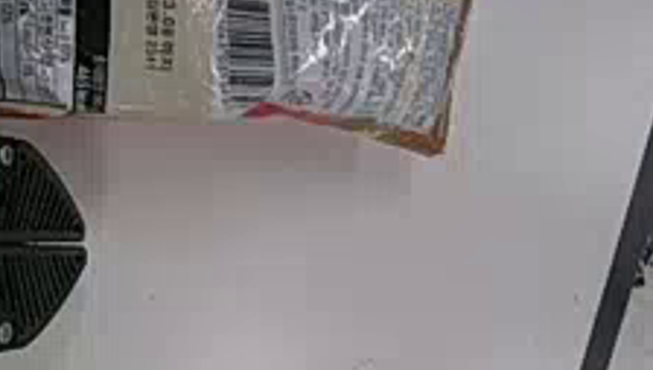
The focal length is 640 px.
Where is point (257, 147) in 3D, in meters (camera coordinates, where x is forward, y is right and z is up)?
(0.260, -0.028, 0.015)

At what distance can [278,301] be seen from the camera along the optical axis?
27.6 centimetres

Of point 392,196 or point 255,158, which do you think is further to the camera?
point 392,196

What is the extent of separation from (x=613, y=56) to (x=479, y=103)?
0.13m

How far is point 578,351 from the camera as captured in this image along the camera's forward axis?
1.466ft

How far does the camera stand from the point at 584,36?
39.2 cm

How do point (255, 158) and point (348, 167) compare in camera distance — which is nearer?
point (255, 158)

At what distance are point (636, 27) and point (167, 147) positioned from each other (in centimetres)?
33.2

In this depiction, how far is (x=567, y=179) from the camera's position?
40.4 cm

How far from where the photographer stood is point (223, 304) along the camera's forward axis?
259 millimetres

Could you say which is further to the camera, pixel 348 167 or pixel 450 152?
pixel 450 152

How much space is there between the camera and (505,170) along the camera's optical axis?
36.4 centimetres

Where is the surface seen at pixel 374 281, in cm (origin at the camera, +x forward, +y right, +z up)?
(31.2, 2.3, -4.8)

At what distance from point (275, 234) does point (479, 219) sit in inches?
5.37

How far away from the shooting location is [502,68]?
1.146 feet

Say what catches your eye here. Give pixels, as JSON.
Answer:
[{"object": "barcode", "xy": [246, 50]}]

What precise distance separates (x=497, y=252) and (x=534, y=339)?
0.08 metres

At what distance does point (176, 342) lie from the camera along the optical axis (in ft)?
0.81
